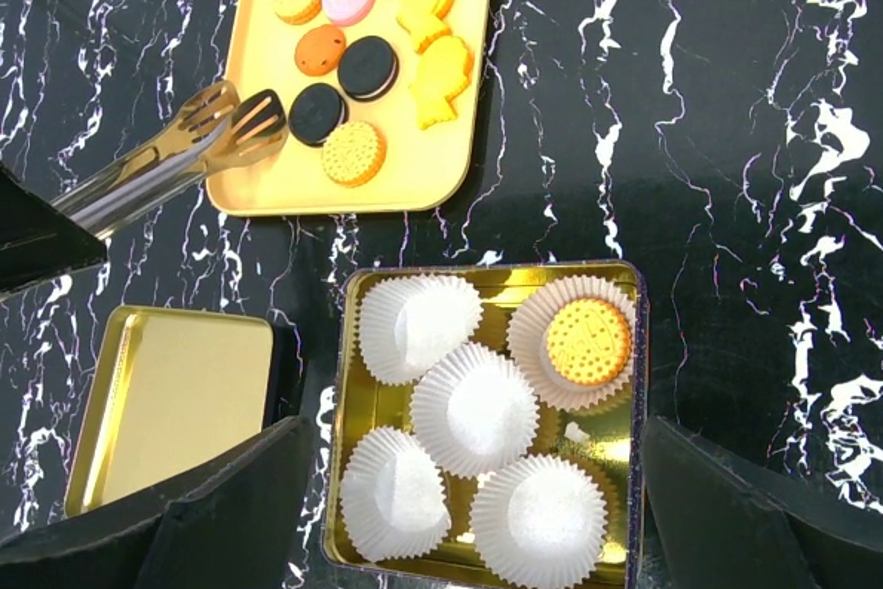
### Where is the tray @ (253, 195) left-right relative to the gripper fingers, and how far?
left: 17.2 cm

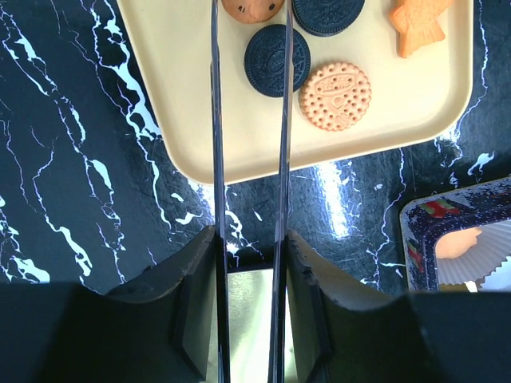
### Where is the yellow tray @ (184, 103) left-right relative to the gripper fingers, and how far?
left: 5.2 cm

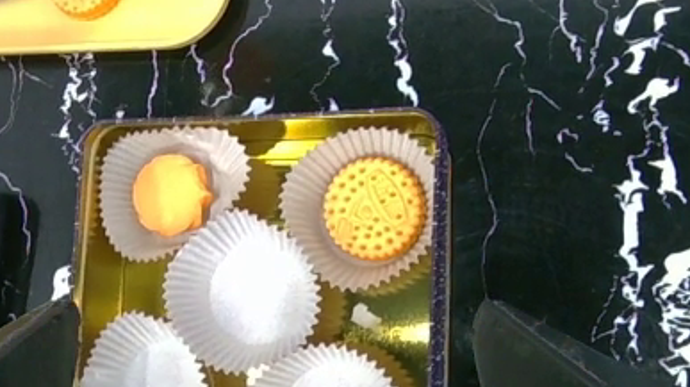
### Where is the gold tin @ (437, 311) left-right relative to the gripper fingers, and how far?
right: 6.4 cm

